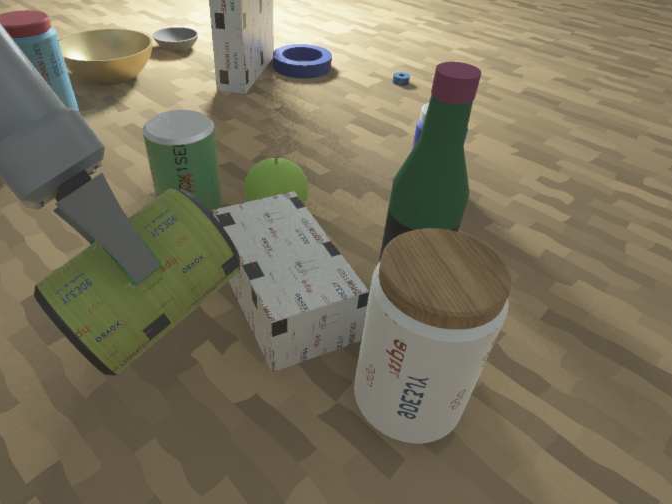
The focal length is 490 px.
Tell me the distance from the viewpoint to the bowl at 176,36. Use a full sentence.
=> Looking through the camera, the bowl at 176,36 is about 984 mm away.
the can at 155,303 vs the point at 36,35, which is further away
Use a full sentence.
=> In this photo, of the can at 155,303 and the point at 36,35, the more distant one is the point at 36,35.
Give me the direct distance from the can at 155,303 to the bowl at 176,36. Use a full sentence.
=> The distance from the can at 155,303 to the bowl at 176,36 is 867 mm.
I need the depth offset of the point at 485,347 relative to the point at 20,123, please. Use a full sentence.
=> Compared with the point at 20,123, the point at 485,347 is farther from the lens by 58 mm.
Say how far the point at 664,386 is from the point at 485,347. Use a full sentence.
=> The actual distance between the point at 664,386 and the point at 485,347 is close to 233 mm.
Give me the depth of the point at 451,337. Use a full sentence.
=> The photo places the point at 451,337 at a depth of 295 mm.
The point at 205,459 or the point at 281,223, farther from camera? Use a full sentence.
=> Of the point at 205,459 and the point at 281,223, the camera is farther from the point at 281,223.
Where along the depth axis is the point at 664,386, counting from the camera? Use a full sentence.
=> The camera sees the point at 664,386 at a depth of 441 mm.
